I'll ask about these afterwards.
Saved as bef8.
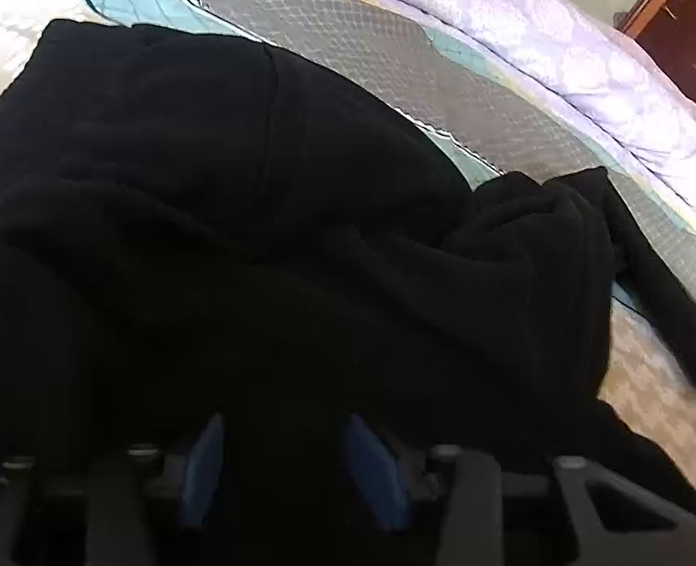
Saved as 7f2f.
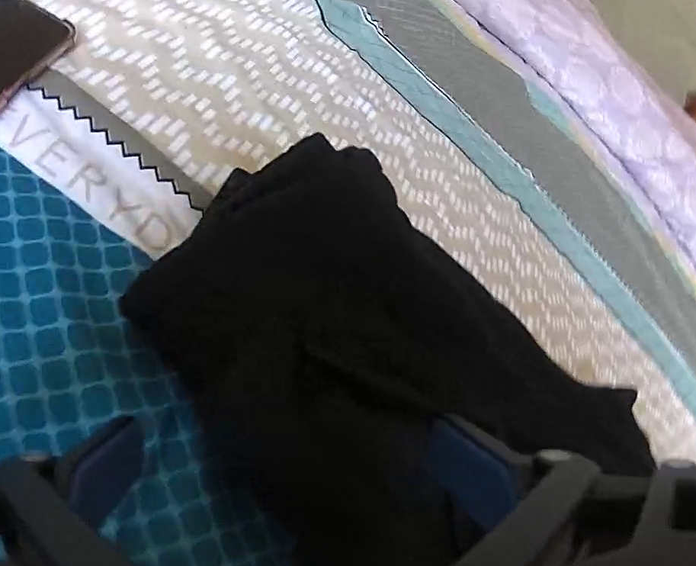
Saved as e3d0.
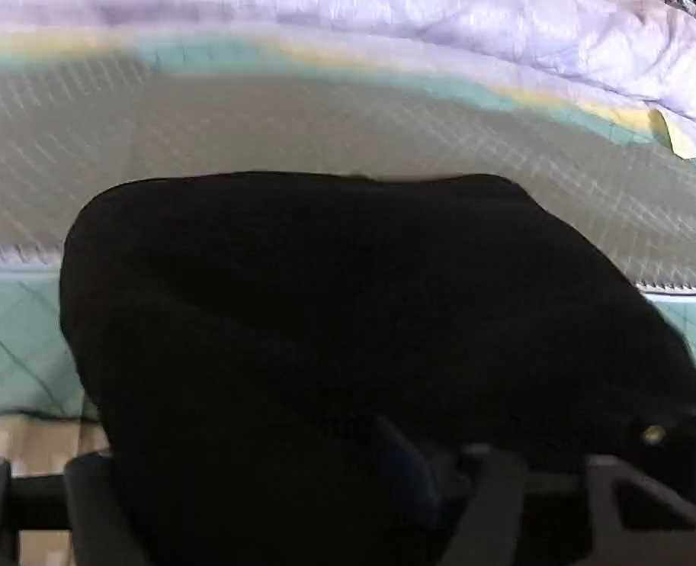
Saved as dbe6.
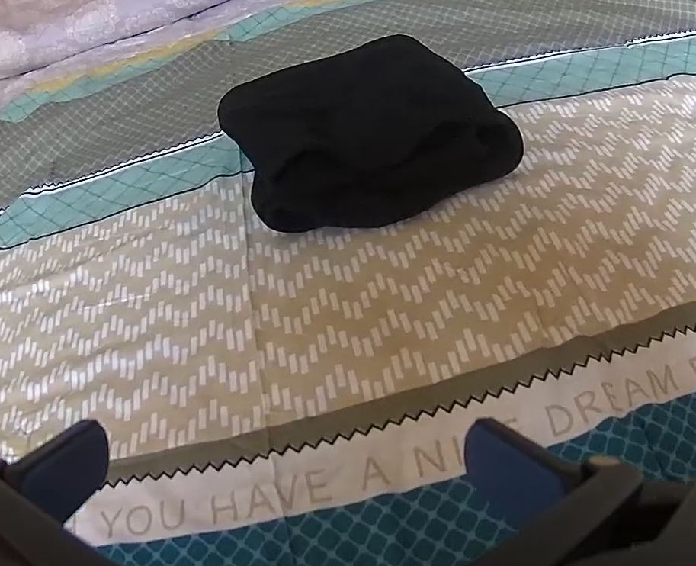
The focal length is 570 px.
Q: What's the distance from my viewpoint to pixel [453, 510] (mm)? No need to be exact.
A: 257
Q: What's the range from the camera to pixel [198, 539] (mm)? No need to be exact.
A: 264
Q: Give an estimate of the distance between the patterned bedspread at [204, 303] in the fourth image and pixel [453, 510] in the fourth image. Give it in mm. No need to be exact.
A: 221
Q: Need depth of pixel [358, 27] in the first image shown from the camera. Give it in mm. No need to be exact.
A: 486
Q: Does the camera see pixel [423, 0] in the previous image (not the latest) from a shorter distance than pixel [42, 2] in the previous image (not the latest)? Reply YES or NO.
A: NO
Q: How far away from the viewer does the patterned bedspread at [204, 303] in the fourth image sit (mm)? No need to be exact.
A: 385
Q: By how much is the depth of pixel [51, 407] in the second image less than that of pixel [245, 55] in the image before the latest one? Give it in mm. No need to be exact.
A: 296
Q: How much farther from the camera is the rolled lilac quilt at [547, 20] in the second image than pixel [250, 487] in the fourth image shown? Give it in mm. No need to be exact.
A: 635
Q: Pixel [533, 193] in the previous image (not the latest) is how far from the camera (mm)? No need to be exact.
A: 360
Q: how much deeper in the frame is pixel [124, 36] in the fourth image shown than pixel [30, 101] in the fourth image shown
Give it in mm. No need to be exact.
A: 166
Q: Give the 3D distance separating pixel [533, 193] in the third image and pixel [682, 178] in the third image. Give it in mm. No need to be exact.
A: 245
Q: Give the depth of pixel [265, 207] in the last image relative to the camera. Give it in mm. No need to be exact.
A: 391
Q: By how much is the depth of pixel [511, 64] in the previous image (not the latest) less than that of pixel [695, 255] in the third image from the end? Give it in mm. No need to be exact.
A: 386
